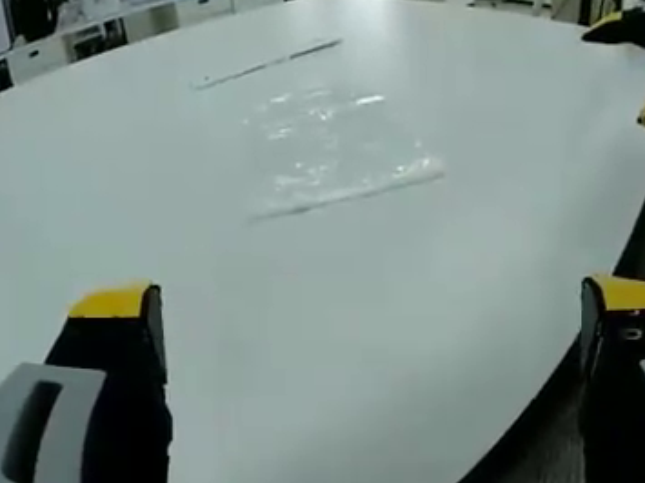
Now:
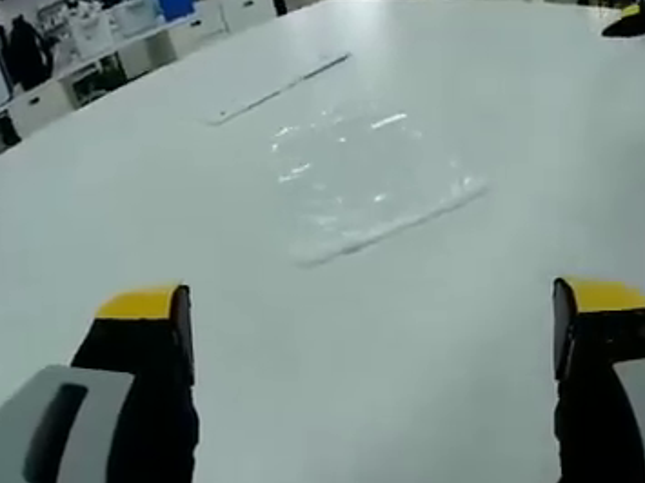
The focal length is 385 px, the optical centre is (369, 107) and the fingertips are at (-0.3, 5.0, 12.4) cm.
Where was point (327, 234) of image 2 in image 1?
[283, 194]
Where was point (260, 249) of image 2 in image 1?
[218, 202]
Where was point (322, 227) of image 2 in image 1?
[280, 188]
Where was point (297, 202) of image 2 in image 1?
[261, 163]
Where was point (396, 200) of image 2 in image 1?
[356, 171]
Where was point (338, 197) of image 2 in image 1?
[299, 162]
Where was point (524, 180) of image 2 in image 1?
[486, 168]
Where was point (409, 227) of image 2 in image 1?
[363, 197]
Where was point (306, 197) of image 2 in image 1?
[271, 159]
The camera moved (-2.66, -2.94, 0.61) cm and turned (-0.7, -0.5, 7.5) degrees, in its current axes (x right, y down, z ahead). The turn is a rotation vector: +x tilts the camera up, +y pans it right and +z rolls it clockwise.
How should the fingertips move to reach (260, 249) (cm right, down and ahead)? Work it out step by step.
Same point in image 1: (218, 202)
Lens distortion: too large to triangulate
Estimated depth ≈ 31.5 cm
Right of the camera ≈ -9.6 cm
Down from the camera ≈ 12.5 cm
From the fingertips = (right, down, depth) − fingertips = (-9.6, 12.5, 31.5) − (-0.3, 5.0, 12.4) = (-9.3, 7.5, 19.1) cm
Between the fingers? no
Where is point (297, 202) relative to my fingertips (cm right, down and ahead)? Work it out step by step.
Same point in image 1: (261, 163)
Lens distortion: small
Corrected for the turn = (261, 163) rotated by (0.7, 0.5, -7.5) degrees = (273, 171)
Shift in y = 171 − 202 = -31 px
Pixels from centre = 171 − 107 = 64 px
Depth = (focal length × move down − pixels from centre × move ahead) ÷ shift = (385 × (-2.94) − 64 × 0.61) ÷ (-31) = (-1131.9 − 39.04) ÷ (-31) = -1170.94 ÷ (-31) = 37.8 cm
Right of the camera ≈ -7.3 cm
Down from the camera ≈ 9.6 cm
From the fingertips = (right, down, depth) − fingertips = (-7.3, 9.6, 37.8) − (-0.3, 5.0, 12.4) = (-7.0, 4.6, 25.4) cm
Between the fingers? no
